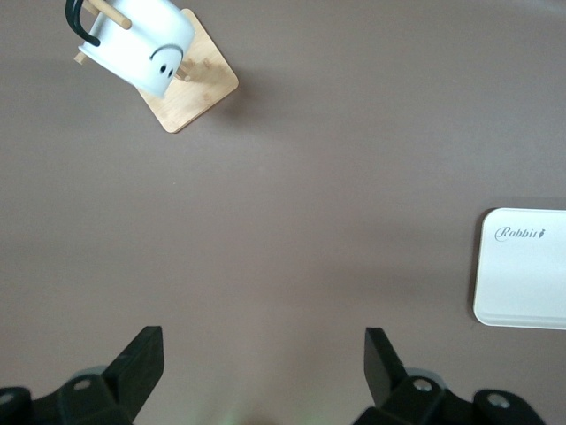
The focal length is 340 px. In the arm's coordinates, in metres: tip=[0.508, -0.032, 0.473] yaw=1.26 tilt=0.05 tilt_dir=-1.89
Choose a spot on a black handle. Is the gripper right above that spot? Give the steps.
Black handle: at (72, 19)
Spot straight below the gripper: (294, 226)
Error right in the image ≈ -0.168 m
Error up in the image ≈ 0.217 m
Image right, in the arm's axes = (cos(yaw), sin(yaw)) = (cos(1.26), sin(1.26)) = (0.306, 0.952)
Image up, in the arm's axes = (-sin(yaw), cos(yaw)) = (-0.952, 0.306)
Move = error right × image right + error up × image up = -0.168 × (0.306, 0.952) + 0.217 × (-0.952, 0.306) = (-0.258, -0.094) m
Target = tip + move = (0.508, -0.032) + (-0.258, -0.094) = (0.250, -0.126) m
Length of the move = √((-0.258)² + (-0.094)²) = 0.275 m
Lined up (within 0.02 m)? 0.275 ≥ 0.02, so no
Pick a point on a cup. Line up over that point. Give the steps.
Cup: at (144, 53)
Spot straight below the gripper: (294, 226)
Error right in the image ≈ -0.127 m
Error up in the image ≈ 0.203 m
Image right, in the arm's axes = (cos(yaw), sin(yaw)) = (cos(1.26), sin(1.26)) = (0.306, 0.952)
Image up, in the arm's axes = (-sin(yaw), cos(yaw)) = (-0.952, 0.306)
Move = error right × image right + error up × image up = -0.127 × (0.306, 0.952) + 0.203 × (-0.952, 0.306) = (-0.232, -0.059) m
Target = tip + move = (0.508, -0.032) + (-0.232, -0.059) = (0.276, -0.091) m
Length of the move = √((-0.232)² + (-0.059)²) = 0.239 m
Lined up to begin with (within 0.02 m)? 0.239 ≥ 0.02, so no
